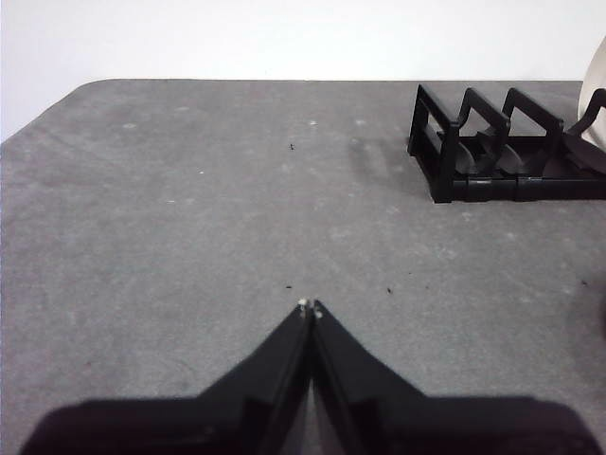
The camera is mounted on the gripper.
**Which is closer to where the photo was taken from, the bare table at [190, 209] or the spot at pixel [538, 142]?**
The bare table at [190, 209].

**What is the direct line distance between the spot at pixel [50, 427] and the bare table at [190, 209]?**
Approximately 35.2cm.

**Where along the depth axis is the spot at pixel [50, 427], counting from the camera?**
Approximately 5.3cm.

